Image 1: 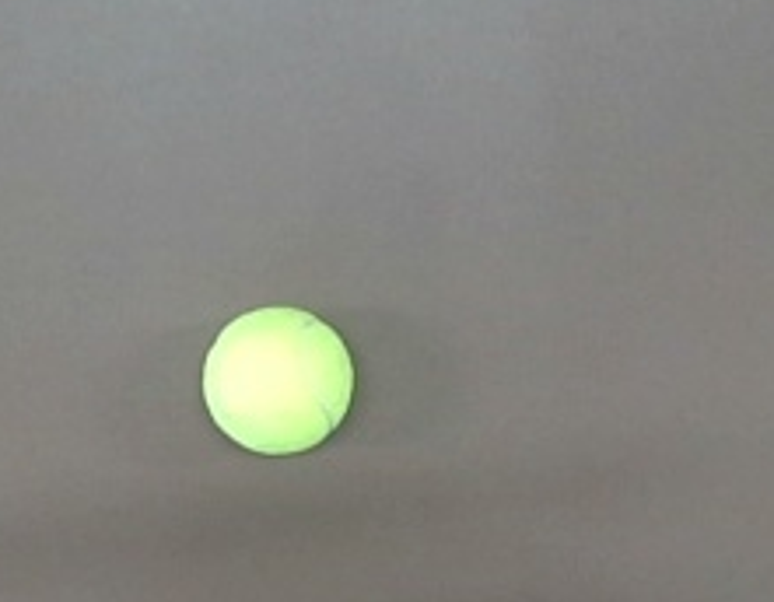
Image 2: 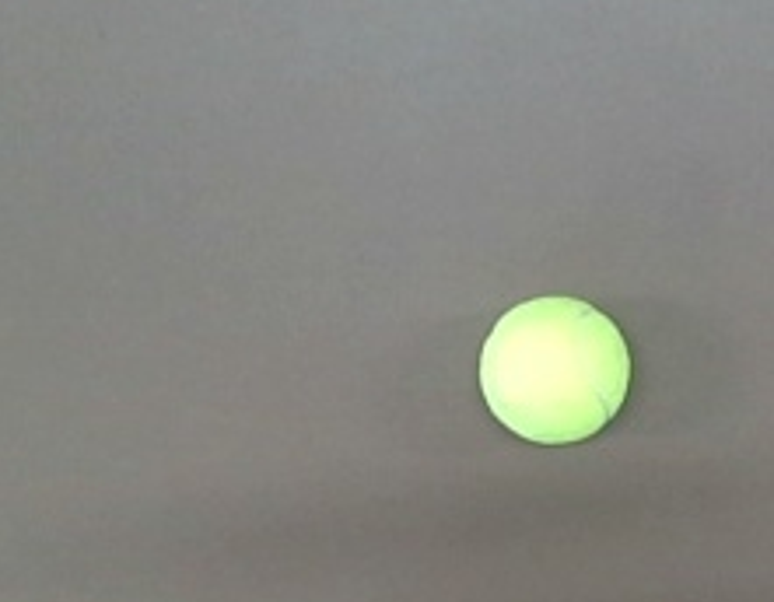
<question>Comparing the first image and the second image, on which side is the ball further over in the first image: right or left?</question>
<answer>Left.</answer>
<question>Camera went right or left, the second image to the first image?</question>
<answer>Right.</answer>
